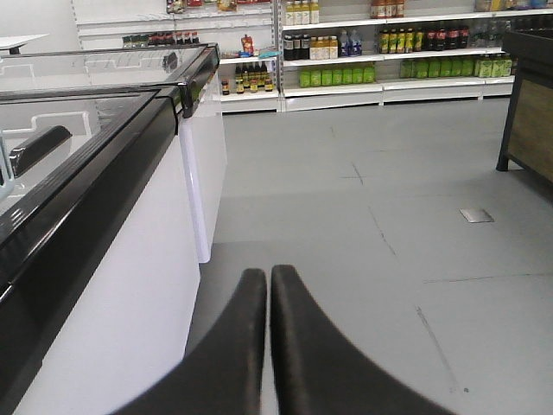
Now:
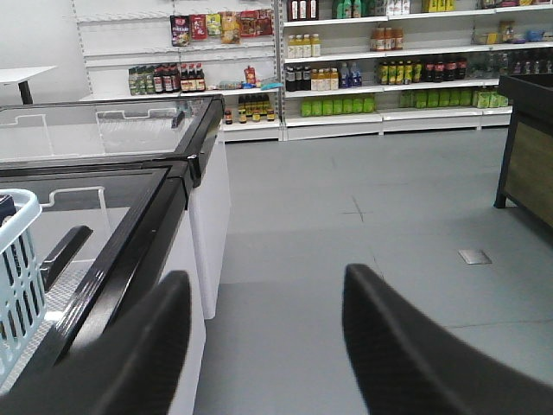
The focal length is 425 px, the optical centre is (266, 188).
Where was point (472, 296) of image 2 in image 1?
[473, 252]
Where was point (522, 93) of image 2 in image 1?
[528, 48]
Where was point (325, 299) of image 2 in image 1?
[323, 256]
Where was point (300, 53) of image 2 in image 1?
[298, 19]
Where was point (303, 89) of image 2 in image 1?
[302, 58]
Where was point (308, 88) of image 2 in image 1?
[307, 57]
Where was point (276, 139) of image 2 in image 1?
[275, 110]
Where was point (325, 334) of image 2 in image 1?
[323, 287]
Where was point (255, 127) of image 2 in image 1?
[253, 98]
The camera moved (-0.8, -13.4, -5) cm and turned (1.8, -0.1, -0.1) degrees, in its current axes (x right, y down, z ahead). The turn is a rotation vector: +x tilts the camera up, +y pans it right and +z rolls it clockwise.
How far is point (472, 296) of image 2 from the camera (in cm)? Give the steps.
Match in image 1: (473, 252)
Lens distortion: small
With the camera's turn undone = (473, 252) rotated by (-1.8, 0.1, 0.1) degrees = (475, 266)
Parallax in y = 266 − 296 = -30 px
Pixels from centre = 266 − 188 = 78 px
Depth = (focal length × move down − pixels from centre × move ahead) ÷ parallax = (425 × (-13.4) − 78 × (-5)) ÷ (-30) = (-5695 − (-390)) ÷ (-30) = -5305 ÷ (-30) = 176.8 cm
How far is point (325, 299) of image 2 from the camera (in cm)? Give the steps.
Match in image 1: (323, 256)
Lens distortion: small
With the camera's turn undone = (323, 256) rotated by (-1.8, 0.1, 0.1) degrees = (324, 270)
Parallax in y = 270 − 299 = -29 px
Pixels from centre = 270 − 188 = 82 px
Depth = (focal length × move down − pixels from centre × move ahead) ÷ parallax = (425 × (-13.4) − 82 × (-5)) ÷ (-29) = (-5695 − (-410)) ÷ (-29) = -5285 ÷ (-29) = 182.2 cm
